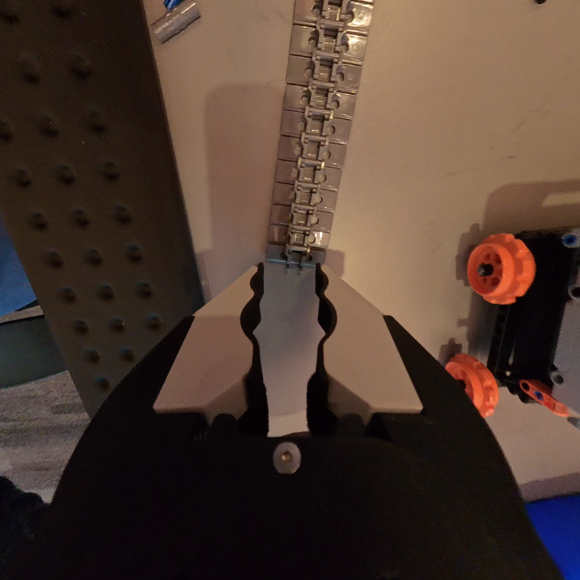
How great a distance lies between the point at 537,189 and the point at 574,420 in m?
0.129

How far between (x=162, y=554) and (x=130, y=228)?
140 millimetres

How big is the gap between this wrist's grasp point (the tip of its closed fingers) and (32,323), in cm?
39.9

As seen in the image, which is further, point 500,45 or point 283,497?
point 500,45

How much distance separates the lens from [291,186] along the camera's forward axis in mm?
147

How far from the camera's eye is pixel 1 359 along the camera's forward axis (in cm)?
35.0

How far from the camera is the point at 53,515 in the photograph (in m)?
0.045

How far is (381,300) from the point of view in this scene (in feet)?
0.556

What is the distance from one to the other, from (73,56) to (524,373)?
0.964ft

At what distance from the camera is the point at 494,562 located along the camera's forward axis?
0.038 metres

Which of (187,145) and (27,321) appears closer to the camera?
(187,145)

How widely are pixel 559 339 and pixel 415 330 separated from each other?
0.070 m

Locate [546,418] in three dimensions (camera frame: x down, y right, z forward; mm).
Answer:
(106, 211, 201)

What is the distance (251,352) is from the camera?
3.07 inches

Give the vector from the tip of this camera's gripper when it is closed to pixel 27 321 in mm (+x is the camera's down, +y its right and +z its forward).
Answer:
(58, -358, 179)

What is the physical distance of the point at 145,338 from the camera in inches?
6.13

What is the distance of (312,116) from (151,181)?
0.094 meters

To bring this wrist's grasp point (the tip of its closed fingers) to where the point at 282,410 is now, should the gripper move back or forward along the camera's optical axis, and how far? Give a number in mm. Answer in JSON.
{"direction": "forward", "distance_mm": 46}

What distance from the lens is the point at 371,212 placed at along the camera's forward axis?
0.496 feet

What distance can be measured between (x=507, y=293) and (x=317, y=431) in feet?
0.543

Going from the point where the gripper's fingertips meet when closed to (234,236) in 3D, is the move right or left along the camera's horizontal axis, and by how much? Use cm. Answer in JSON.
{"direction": "left", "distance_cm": 3.6}

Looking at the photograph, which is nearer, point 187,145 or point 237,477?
point 237,477

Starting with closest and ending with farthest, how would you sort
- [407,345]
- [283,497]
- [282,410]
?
[283,497], [407,345], [282,410]

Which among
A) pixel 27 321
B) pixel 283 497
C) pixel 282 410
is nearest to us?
pixel 283 497

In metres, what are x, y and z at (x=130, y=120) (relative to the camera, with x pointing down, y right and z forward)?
(-0.083, -0.079, 0.120)

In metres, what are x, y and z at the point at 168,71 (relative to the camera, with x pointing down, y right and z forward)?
(-0.116, -0.064, 0.129)

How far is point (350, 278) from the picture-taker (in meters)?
0.165
